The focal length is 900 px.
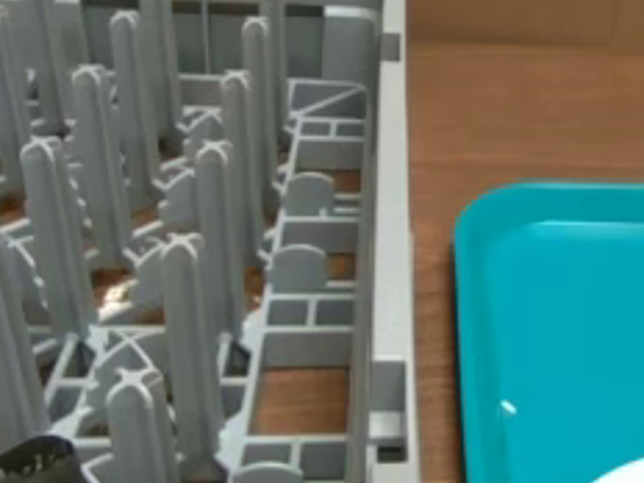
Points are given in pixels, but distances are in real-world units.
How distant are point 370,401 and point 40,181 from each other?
0.151 m

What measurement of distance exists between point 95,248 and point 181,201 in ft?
0.234

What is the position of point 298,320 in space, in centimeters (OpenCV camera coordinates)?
(-0.7, 3.0, 35.6)

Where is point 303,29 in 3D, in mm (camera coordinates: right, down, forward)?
(-8, -109, 469)

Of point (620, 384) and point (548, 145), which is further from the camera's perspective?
point (548, 145)

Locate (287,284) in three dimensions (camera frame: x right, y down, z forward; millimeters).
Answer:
(-12, 16, 358)

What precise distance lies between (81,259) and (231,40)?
0.674ft

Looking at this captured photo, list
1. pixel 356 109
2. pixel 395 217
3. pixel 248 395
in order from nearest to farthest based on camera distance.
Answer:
pixel 395 217 < pixel 248 395 < pixel 356 109

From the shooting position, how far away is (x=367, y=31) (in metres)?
0.465

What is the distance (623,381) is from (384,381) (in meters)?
0.163

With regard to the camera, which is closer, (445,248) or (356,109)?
(445,248)

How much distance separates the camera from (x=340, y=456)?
29.5 cm

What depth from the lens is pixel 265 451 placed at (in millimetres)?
297

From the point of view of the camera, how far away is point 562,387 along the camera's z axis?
0.333 meters

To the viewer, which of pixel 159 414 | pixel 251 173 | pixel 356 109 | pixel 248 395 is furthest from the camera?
pixel 356 109

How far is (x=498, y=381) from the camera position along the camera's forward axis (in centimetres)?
33.7

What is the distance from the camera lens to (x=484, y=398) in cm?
32.4

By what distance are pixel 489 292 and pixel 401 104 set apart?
0.363 ft

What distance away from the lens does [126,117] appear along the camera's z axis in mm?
425

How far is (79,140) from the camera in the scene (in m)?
0.364

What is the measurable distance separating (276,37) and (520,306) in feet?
0.563

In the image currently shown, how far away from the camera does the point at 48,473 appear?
0.320 feet

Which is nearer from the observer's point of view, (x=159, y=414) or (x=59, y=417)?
(x=159, y=414)
